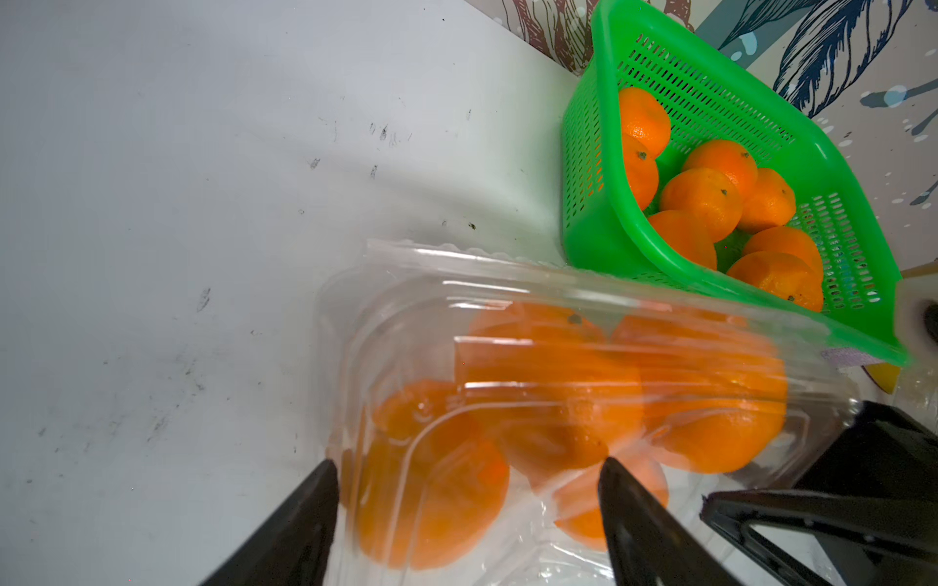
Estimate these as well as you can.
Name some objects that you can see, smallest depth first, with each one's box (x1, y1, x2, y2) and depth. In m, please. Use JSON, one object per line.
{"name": "orange fruit", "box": [648, 210, 717, 271], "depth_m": 0.269}
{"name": "orange fruit", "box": [622, 134, 659, 210], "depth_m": 0.277}
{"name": "orange fruit", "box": [726, 251, 823, 312], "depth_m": 0.301}
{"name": "orange fruit", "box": [618, 87, 671, 159], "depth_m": 0.316}
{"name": "orange fruit", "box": [660, 167, 742, 243], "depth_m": 0.317}
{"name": "orange fruit", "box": [742, 226, 823, 281], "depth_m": 0.347}
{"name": "orange fruit", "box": [682, 139, 758, 200], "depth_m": 0.357}
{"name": "green plastic basket", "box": [562, 0, 907, 364], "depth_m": 0.359}
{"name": "orange fruit", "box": [738, 168, 796, 233], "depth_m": 0.382}

